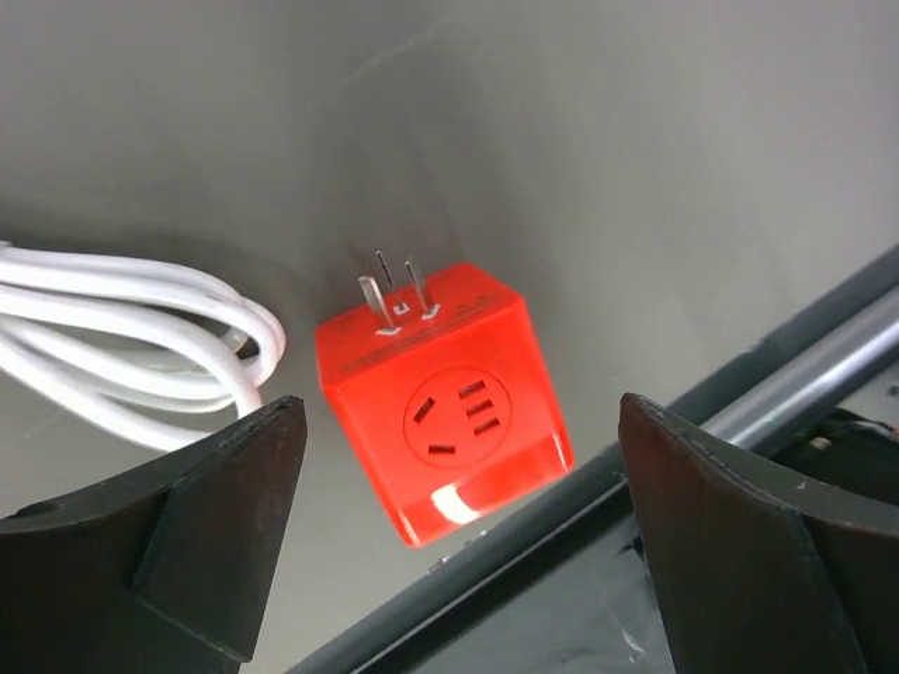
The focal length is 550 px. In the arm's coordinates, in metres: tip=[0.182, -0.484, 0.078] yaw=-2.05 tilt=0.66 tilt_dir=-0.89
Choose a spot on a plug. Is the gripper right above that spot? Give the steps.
Plug: pixel (450, 423)
Where the gripper would land: (459, 407)
Gap right in the picture ≈ -0.003 m
Gap up in the picture ≈ -0.005 m
Picture right, in the arm's axes = (cos(yaw), sin(yaw)) = (cos(-2.05), sin(-2.05)) = (-0.461, -0.887)
Picture up, in the arm's axes = (-sin(yaw), cos(yaw)) = (0.887, -0.461)
Move = gap right × picture right + gap up × picture up = -0.003 × (-0.461, -0.887) + (-0.005) × (0.887, -0.461) = (-0.003, 0.005) m
Goal = tip + move = (0.182, -0.484) + (-0.003, 0.005) = (0.179, -0.479) m
Distance to move = √((-0.003)² + 0.005²) = 0.006 m
Lined up (within 0.02 m)? 0.006 < 0.02, so yes
